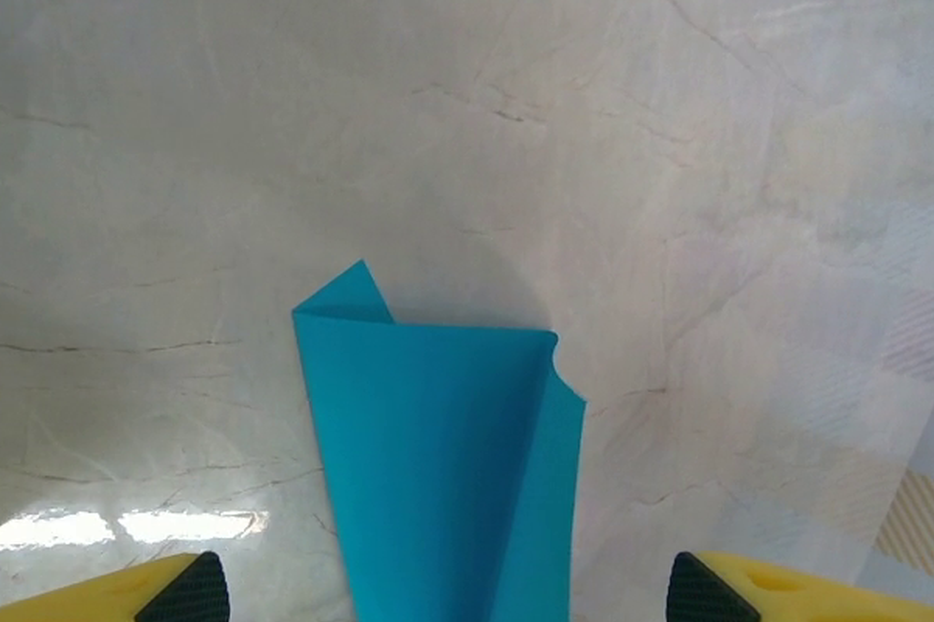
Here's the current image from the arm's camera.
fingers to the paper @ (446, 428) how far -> About 6.5 cm.
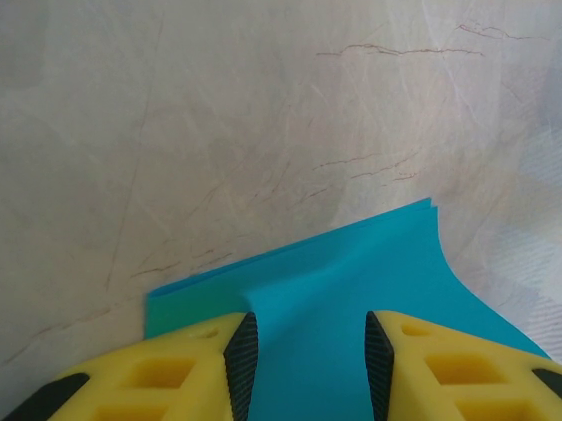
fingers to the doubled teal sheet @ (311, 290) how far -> About 1.1 cm.
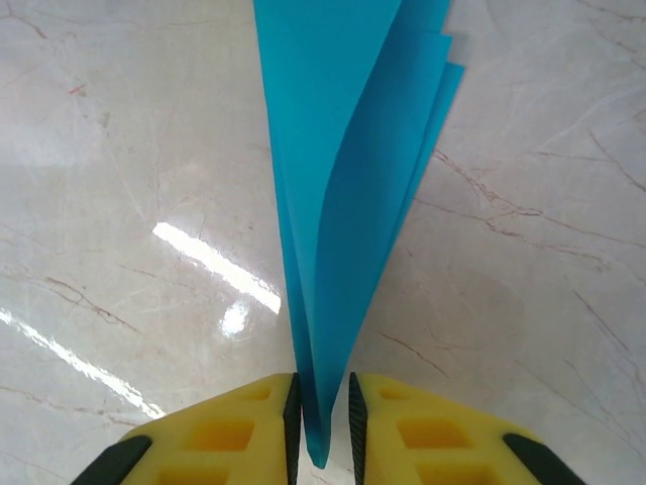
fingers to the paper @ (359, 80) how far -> About 7.0 cm.
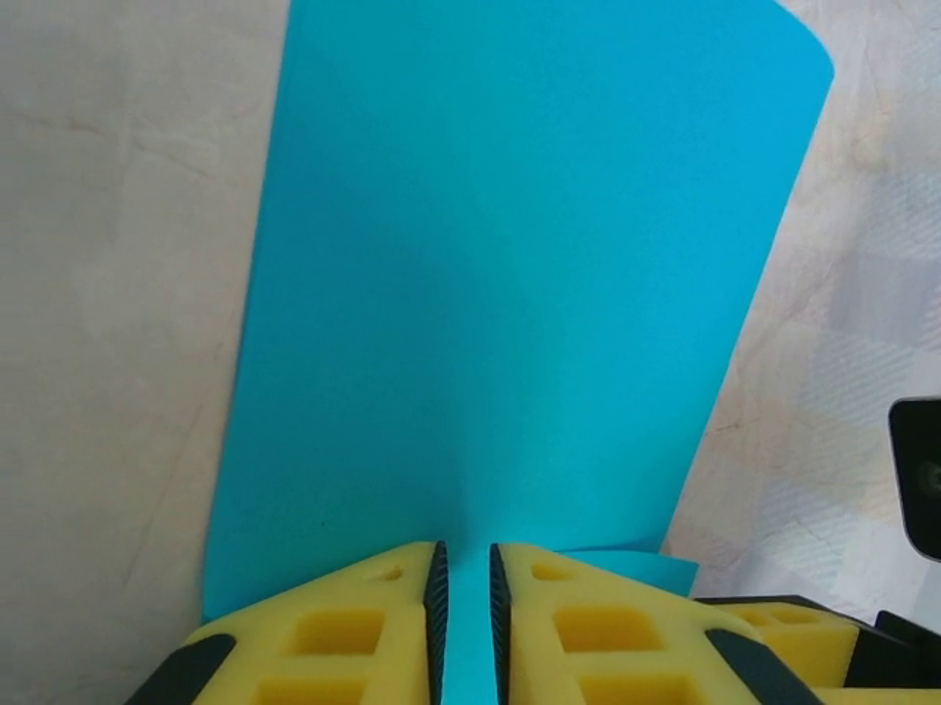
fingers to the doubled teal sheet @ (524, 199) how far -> About 5.9 cm.
